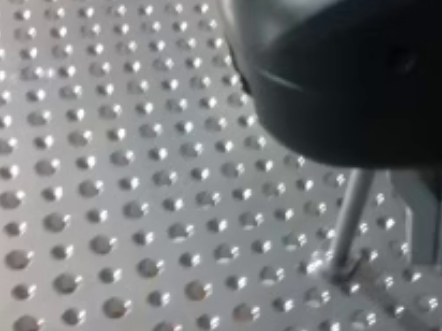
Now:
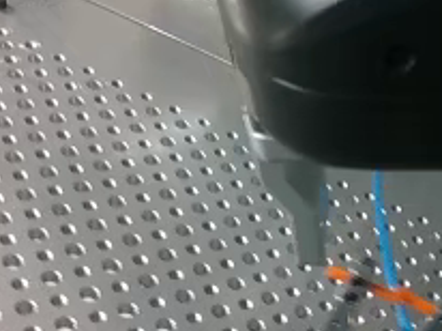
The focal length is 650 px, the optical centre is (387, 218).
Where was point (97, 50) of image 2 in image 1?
out of view
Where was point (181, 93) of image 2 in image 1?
out of view
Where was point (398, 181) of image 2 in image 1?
out of view
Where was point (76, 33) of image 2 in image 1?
out of view
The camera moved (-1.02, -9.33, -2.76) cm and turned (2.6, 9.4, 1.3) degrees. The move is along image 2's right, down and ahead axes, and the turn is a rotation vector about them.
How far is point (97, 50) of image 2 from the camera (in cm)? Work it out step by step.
Match in image 1: out of view, so can't triangulate
Depth by eye ≈ 44.0 cm
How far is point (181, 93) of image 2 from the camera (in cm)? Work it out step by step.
Match in image 1: out of view, so can't triangulate
Depth by eye ≈ 44.1 cm
